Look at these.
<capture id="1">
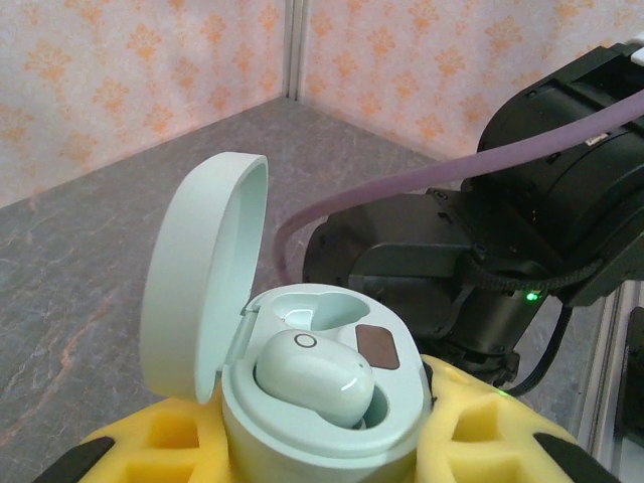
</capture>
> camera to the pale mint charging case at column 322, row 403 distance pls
~6.7 cm.
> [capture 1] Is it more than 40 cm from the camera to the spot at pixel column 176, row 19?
Yes.
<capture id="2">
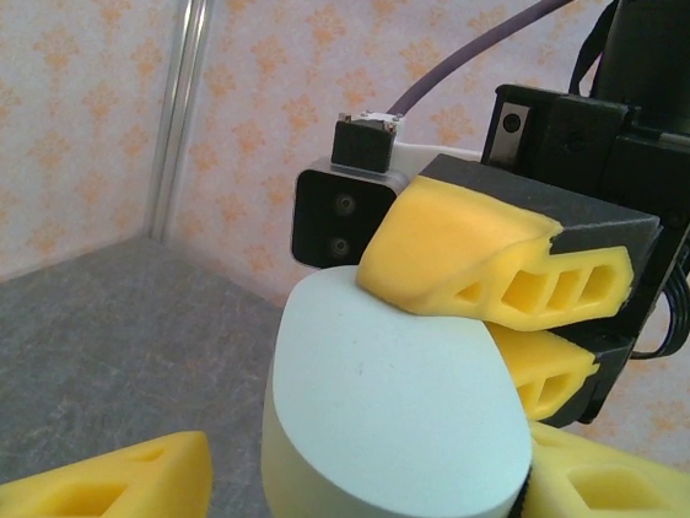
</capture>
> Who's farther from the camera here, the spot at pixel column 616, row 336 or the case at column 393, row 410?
The spot at pixel column 616, row 336.
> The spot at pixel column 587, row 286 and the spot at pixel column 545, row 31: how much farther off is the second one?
~46.3 cm.
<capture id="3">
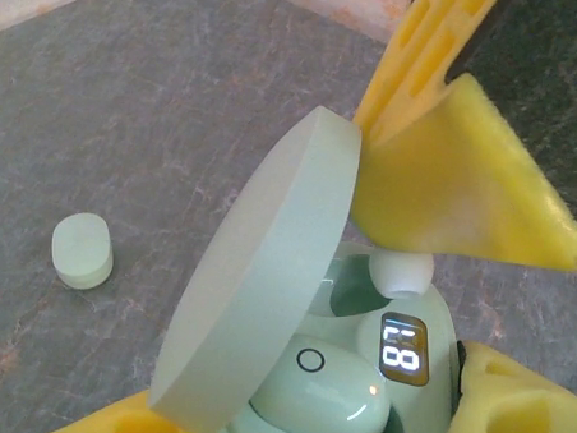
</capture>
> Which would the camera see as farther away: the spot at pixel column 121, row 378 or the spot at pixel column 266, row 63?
The spot at pixel column 266, row 63.
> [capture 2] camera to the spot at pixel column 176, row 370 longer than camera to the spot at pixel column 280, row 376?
Yes.
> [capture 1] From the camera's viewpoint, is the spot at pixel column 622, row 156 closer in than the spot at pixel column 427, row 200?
Yes.
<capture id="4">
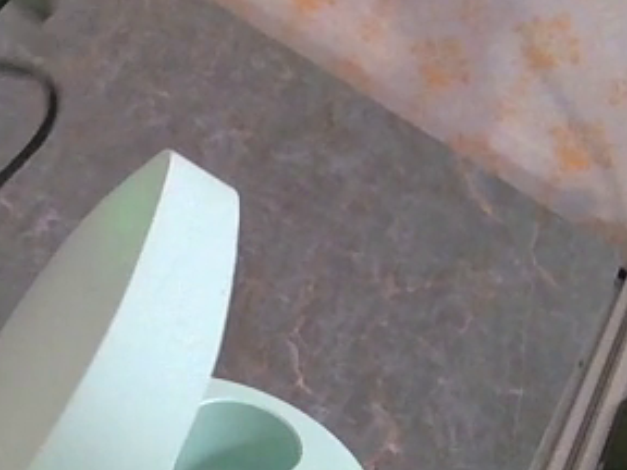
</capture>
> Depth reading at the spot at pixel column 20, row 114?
~59.9 cm.
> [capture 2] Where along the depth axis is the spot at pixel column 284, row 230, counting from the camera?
~77.5 cm.
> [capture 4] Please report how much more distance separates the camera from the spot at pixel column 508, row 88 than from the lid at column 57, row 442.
~74.7 cm.
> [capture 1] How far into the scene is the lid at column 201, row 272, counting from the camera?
~6.2 cm.
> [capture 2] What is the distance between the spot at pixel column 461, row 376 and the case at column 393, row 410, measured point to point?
~1.4 cm.
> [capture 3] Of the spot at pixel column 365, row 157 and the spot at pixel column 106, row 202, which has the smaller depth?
The spot at pixel column 365, row 157.
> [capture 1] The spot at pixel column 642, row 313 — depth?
~50.0 cm.
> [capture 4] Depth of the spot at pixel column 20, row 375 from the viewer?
~7.0 cm.
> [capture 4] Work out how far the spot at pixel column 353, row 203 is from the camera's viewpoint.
~67.2 cm.
